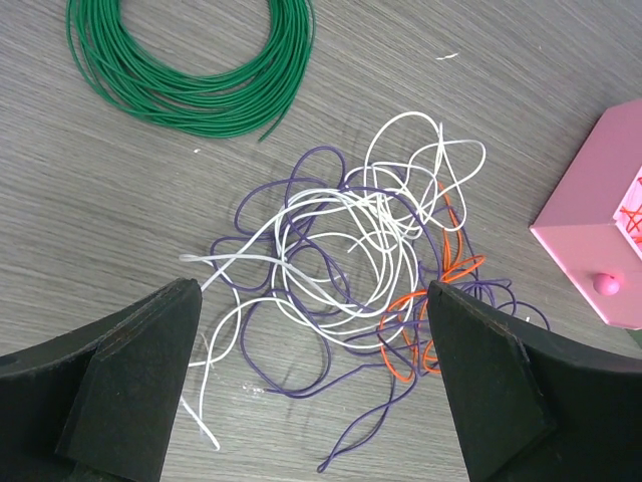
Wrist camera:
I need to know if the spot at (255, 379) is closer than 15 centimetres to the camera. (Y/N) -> N
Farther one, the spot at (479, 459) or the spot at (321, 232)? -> The spot at (321, 232) is deeper.
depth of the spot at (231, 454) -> I'd say 25.0 centimetres.
